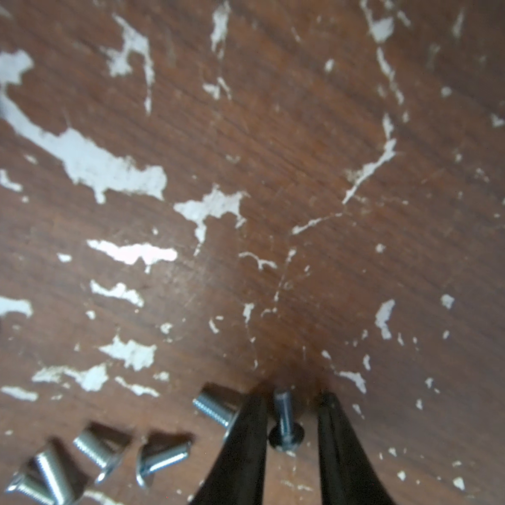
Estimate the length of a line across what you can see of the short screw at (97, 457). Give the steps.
Actual span ≈ 1.6 cm
Edge pixels: (77, 436), (111, 471)
Apparent span = √((111 - 77)² + (471 - 436)²) = 49 px
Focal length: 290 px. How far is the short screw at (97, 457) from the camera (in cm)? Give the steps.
Distance = focal length · actual span / apparent span = 290 · 1.6 / 49 = 9.5 cm
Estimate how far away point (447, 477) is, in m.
0.106
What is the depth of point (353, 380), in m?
0.093
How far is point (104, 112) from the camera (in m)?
0.070
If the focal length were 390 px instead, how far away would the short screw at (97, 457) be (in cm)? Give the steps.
Distance = focal length · actual span / apparent span = 390 · 1.6 / 49 = 12.7 cm
